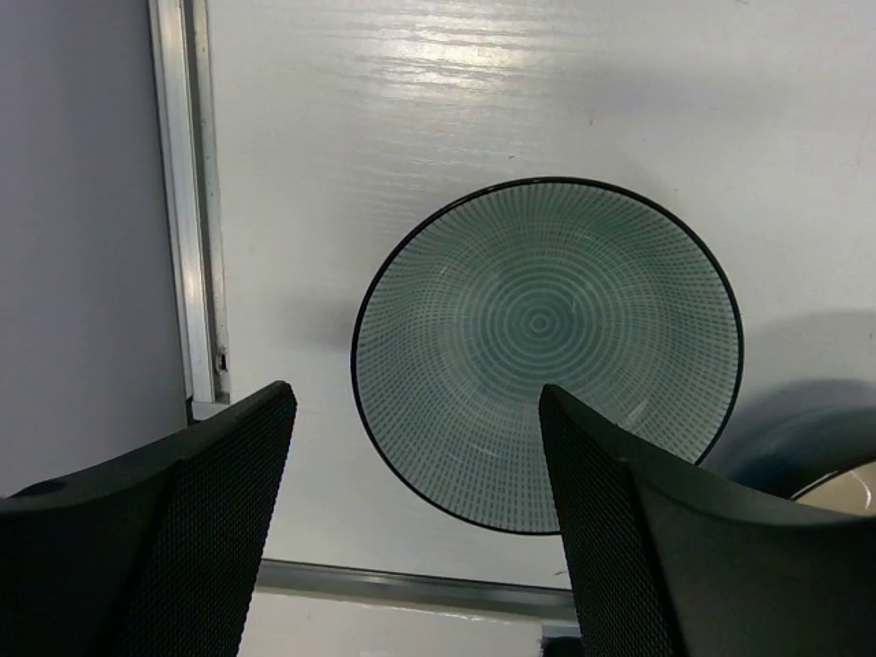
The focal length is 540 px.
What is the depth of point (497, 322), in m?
0.199
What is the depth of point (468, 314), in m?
0.196
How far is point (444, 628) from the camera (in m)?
0.258
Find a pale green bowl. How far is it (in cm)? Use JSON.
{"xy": [564, 281], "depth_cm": 19.1}
